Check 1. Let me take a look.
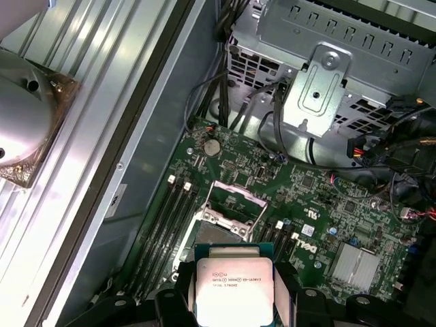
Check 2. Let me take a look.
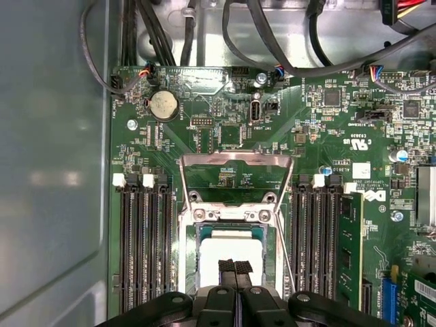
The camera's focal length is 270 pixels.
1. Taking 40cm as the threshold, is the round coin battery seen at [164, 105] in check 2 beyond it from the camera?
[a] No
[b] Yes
a
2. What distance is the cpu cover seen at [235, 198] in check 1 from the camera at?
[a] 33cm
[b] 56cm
a
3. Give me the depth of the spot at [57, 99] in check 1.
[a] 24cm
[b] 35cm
b
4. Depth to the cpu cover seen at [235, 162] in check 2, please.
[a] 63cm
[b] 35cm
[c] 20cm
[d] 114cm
c
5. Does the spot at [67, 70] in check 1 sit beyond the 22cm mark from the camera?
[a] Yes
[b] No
a
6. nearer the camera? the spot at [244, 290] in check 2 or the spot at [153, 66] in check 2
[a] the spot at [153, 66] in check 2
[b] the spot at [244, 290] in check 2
b
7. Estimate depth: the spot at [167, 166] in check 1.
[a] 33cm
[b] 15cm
a
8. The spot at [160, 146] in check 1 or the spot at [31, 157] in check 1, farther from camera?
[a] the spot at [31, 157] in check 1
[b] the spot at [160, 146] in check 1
a
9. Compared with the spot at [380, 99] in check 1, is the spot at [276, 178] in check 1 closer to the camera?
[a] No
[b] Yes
a
